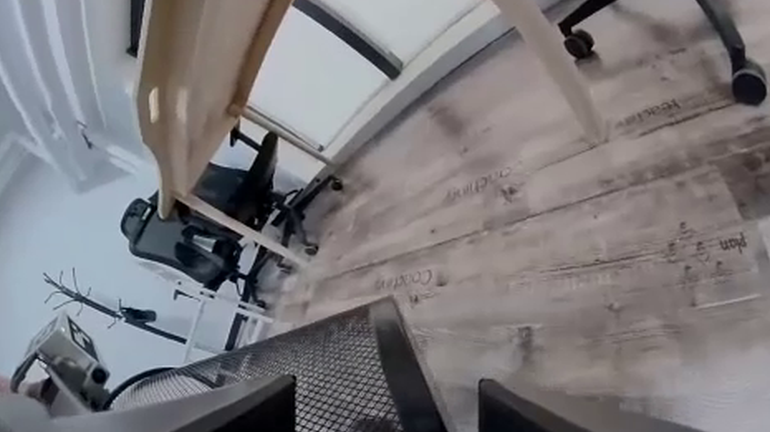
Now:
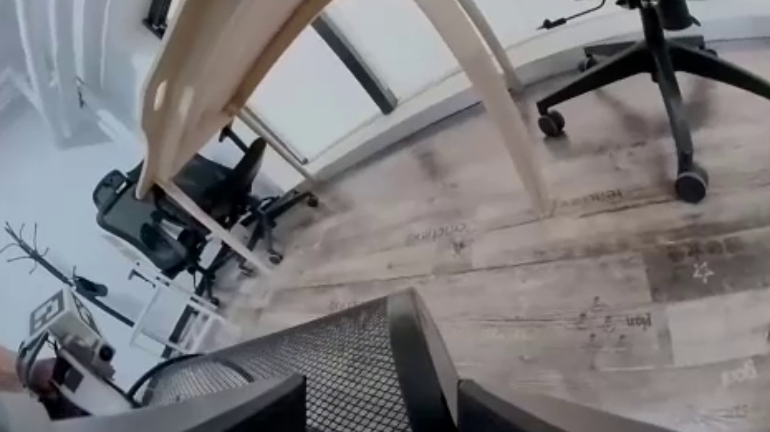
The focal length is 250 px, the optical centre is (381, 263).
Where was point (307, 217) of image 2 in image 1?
[334, 202]
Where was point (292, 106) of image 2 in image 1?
[296, 96]
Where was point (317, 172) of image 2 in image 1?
[335, 156]
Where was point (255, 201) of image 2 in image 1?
[280, 197]
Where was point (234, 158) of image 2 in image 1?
[249, 159]
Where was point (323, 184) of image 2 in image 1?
[344, 165]
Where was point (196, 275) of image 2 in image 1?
[238, 283]
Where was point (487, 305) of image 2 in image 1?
[557, 252]
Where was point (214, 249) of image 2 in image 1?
[251, 253]
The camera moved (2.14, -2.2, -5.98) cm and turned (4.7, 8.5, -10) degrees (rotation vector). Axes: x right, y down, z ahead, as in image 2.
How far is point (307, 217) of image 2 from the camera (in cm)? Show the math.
In image 1: (334, 202)
Lens distortion: small
Corrected for the turn = (334, 202) rotated by (-4.7, -8.5, 10) degrees = (306, 211)
Parallax in y = 211 − 217 = -6 px, too small to triangulate
Estimated depth ≈ 134.0 cm
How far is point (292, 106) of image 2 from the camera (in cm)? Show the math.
In image 1: (296, 96)
Lens distortion: too large to triangulate
Estimated depth ≈ 147.0 cm
